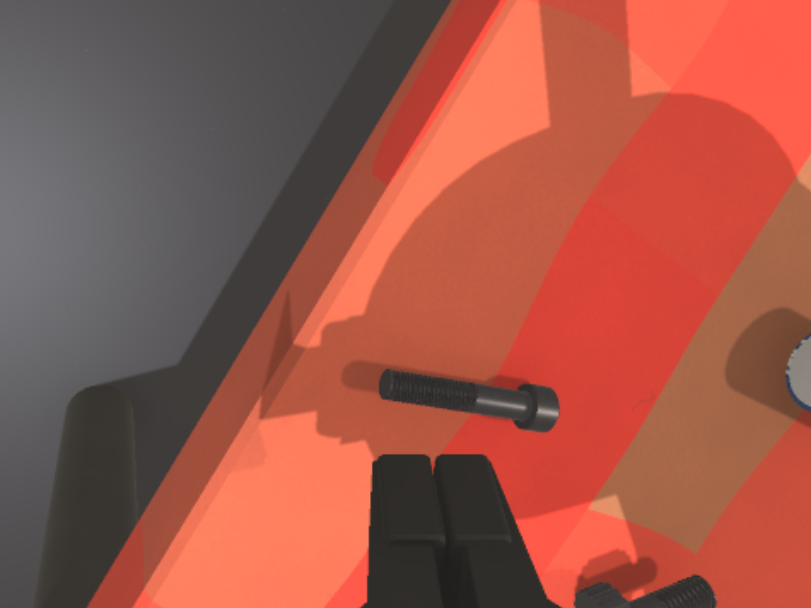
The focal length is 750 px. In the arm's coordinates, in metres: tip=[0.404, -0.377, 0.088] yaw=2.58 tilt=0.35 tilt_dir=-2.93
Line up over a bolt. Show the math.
Bolt: at (475, 398)
Going straight down, the gripper lands at: (369, 424)
Offset right in the picture ≈ 0.020 m
Offset up in the picture ≈ 0.006 m
Picture right, in the arm's axes = (cos(yaw), sin(yaw)) = (cos(2.58), sin(2.58)) = (-0.846, 0.533)
Picture up, in the arm's axes = (-sin(yaw), cos(yaw)) = (-0.533, -0.846)
Move = offset right × picture right + offset up × picture up = 0.020 × (-0.846, 0.533) + 0.006 × (-0.533, -0.846) = (-0.020, 0.006) m
New position = tip + move = (0.404, -0.377) + (-0.020, 0.006) = (0.384, -0.371) m
Distance to move = √((-0.020)² + 0.006²) = 0.021 m
Lined up to begin with (within 0.02 m)? 0.021 ≥ 0.02, so no
